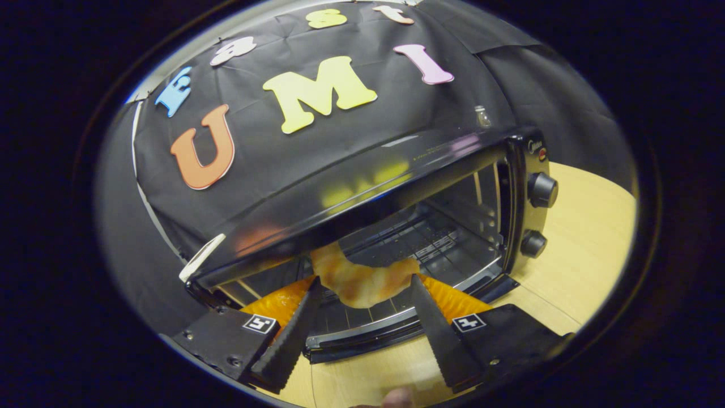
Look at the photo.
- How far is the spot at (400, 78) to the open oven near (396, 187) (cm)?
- 68.9 cm
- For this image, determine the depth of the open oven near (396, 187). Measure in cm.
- 8.9 cm
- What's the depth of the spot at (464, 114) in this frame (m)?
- 0.569 m
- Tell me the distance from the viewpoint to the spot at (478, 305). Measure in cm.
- 7.9 cm
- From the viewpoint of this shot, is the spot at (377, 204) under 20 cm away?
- yes
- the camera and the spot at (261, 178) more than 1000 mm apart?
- no
